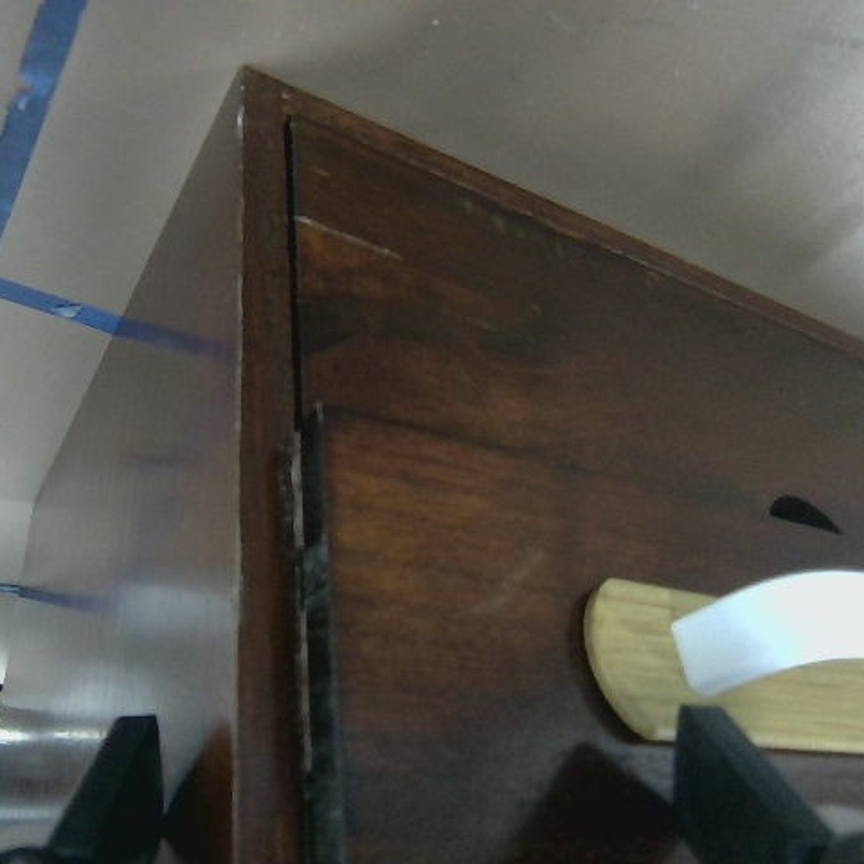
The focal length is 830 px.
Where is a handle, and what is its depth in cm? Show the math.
Location: (810, 630)
Opposite edges: (789, 574), (803, 666)
Size in the image = sqrt((803 - 789)^2 + (666 - 574)^2) = 93 px
Actual size: about 1.8 cm
Distance = focal length * actual size / size in the image = 830 * 1.8 / 93 = 16.1 cm
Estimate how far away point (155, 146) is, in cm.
23.6
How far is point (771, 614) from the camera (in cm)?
16.7
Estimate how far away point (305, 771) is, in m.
0.122
